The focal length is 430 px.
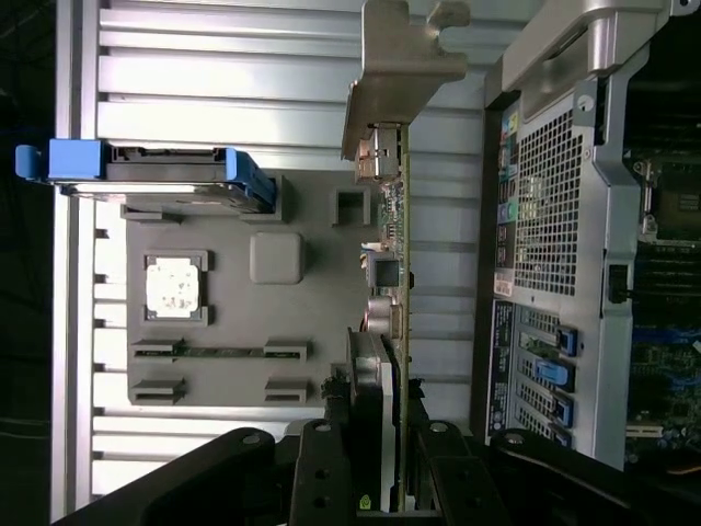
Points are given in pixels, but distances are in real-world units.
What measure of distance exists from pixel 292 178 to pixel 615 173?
0.24m

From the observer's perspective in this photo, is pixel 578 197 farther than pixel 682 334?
No

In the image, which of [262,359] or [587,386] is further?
[262,359]

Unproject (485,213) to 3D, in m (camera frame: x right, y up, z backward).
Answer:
(0.116, 0.047, -0.368)

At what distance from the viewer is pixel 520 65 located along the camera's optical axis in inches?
11.67

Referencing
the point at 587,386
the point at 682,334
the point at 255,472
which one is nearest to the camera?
the point at 255,472

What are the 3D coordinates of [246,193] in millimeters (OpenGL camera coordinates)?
(-59, 43, -249)

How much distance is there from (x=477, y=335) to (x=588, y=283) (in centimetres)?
15.2

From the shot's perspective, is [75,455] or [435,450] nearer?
[435,450]

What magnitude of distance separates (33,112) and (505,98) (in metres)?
1.36

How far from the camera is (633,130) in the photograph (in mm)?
362

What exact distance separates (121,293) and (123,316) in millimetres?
21

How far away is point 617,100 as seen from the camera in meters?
0.23

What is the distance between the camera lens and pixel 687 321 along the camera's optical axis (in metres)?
0.37

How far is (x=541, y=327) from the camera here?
0.33 m

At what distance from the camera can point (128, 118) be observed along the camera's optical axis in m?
0.38

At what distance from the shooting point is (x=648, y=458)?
1.216ft

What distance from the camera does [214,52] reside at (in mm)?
375

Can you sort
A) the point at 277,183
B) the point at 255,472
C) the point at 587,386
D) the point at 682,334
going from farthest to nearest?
the point at 682,334 > the point at 277,183 > the point at 587,386 > the point at 255,472

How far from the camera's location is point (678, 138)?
36.4cm

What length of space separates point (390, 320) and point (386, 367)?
0.068 feet

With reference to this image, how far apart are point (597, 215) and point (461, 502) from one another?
19.8 centimetres

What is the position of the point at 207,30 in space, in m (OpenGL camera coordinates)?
(-0.124, 0.208, -0.374)
